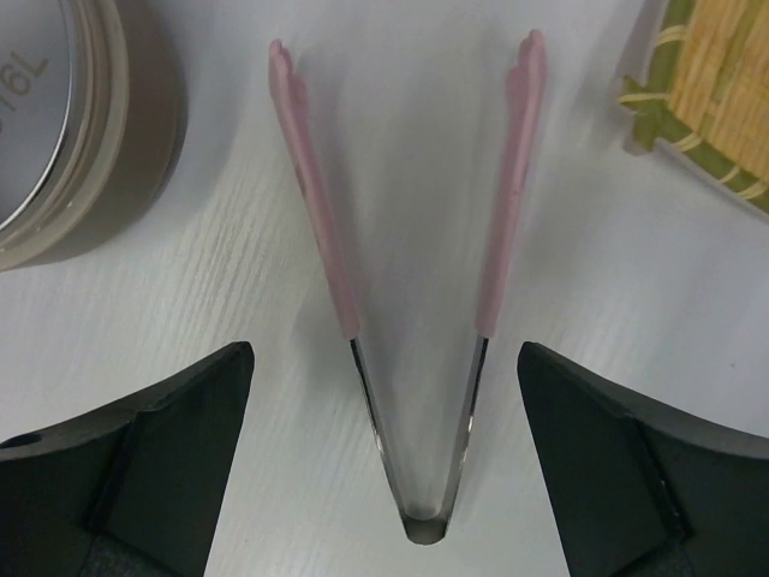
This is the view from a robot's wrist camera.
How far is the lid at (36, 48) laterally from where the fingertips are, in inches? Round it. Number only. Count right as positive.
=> -5
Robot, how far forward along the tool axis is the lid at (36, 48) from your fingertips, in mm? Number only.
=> 88
